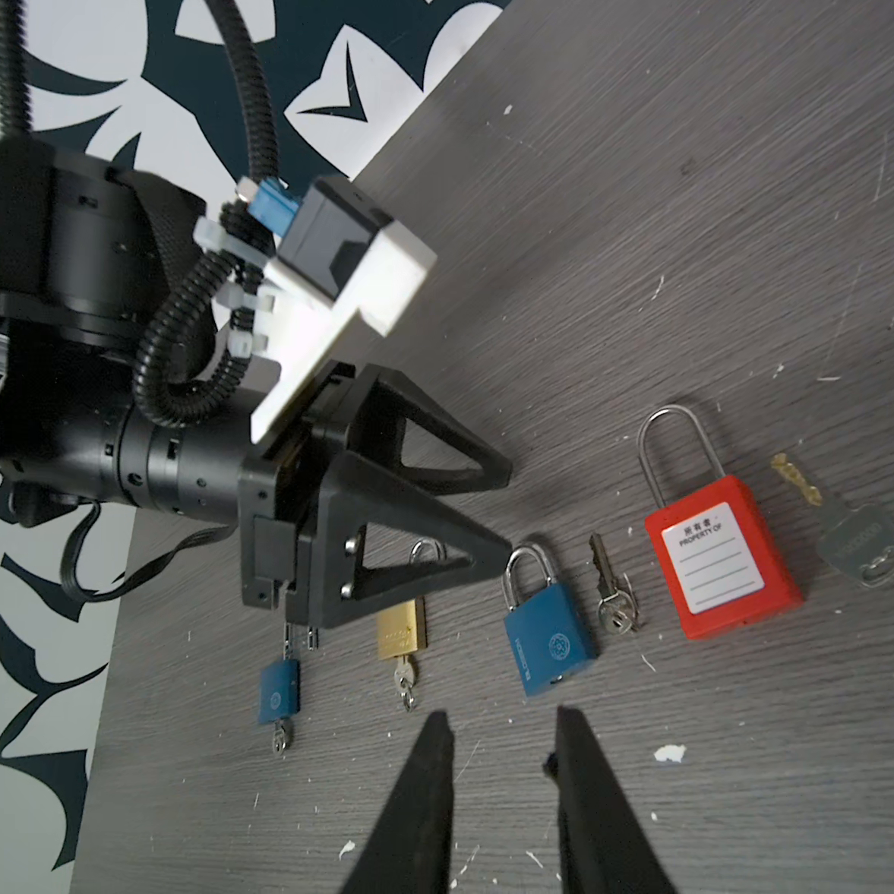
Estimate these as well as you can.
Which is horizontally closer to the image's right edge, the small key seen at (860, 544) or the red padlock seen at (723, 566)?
The small key
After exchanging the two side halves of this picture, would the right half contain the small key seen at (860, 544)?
No
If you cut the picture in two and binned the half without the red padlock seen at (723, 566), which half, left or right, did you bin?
Left
